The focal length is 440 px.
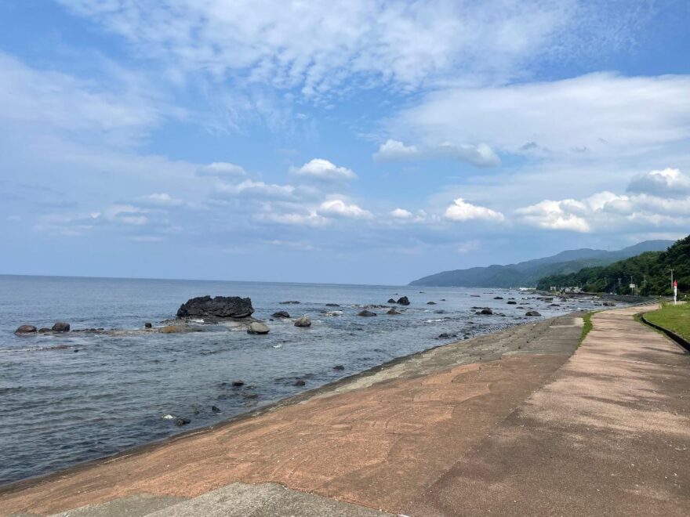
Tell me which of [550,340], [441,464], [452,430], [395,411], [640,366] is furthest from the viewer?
[550,340]

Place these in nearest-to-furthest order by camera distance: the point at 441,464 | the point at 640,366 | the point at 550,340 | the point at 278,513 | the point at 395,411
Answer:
the point at 278,513
the point at 441,464
the point at 395,411
the point at 640,366
the point at 550,340

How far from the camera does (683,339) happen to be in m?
19.1

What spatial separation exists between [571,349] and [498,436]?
13511mm

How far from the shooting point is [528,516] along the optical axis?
16.0ft

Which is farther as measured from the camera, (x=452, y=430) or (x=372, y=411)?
(x=372, y=411)

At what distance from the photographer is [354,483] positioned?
5.89 meters

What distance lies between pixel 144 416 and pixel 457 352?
56.6 ft

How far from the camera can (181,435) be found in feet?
44.3

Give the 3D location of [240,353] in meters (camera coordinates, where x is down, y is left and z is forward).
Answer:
(6.38, 7.01, 29.70)

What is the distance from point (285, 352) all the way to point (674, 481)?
2610 cm

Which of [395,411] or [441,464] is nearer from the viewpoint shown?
[441,464]

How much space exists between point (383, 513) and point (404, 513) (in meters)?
0.24

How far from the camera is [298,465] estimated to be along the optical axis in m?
6.75

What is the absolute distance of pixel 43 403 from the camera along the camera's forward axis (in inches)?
678

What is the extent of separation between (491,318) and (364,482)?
63.0 m

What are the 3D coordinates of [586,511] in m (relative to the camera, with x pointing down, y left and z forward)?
(2.85, -2.71, 4.98)

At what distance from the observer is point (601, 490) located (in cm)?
547

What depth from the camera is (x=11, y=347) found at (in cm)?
3075

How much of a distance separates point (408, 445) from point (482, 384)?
5941 mm

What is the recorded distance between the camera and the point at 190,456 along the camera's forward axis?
8781 millimetres

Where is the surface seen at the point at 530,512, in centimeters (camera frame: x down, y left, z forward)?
(286, -208, 498)

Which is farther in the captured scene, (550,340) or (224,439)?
(550,340)
